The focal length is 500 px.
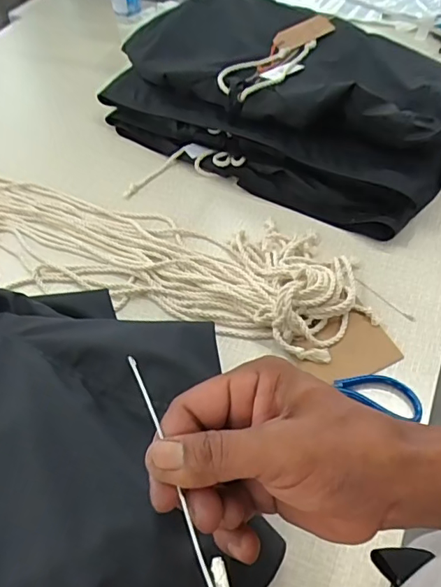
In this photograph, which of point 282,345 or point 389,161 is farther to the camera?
point 389,161

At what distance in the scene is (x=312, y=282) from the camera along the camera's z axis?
0.62 meters

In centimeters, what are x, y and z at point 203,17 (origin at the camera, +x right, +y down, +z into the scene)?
(-2.8, -48.4, 90.5)

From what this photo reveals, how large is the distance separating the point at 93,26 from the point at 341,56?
2.453ft

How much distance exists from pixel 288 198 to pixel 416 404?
0.39m

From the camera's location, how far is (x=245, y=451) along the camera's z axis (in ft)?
0.66

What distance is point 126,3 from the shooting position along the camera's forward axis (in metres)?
1.13

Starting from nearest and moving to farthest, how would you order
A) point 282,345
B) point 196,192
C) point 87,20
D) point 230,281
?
point 282,345
point 230,281
point 196,192
point 87,20

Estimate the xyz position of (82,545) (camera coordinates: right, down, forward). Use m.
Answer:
(-0.089, 0.164, 0.318)

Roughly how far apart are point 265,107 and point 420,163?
0.786ft

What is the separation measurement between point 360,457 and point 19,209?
770mm

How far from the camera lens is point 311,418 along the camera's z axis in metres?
0.20

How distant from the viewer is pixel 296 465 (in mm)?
193

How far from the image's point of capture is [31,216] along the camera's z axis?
82.1 cm

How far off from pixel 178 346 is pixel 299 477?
0.23m

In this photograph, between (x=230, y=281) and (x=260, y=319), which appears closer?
(x=260, y=319)

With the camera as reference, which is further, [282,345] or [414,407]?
[282,345]

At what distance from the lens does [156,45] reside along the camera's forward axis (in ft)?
2.84

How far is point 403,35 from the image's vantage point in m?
1.15

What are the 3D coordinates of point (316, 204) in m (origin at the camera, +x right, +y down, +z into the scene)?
(0.147, -0.135, 0.765)

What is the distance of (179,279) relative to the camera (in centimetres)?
69.8

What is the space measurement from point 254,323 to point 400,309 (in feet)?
0.64

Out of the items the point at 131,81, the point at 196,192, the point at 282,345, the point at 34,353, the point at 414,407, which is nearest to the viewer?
the point at 34,353
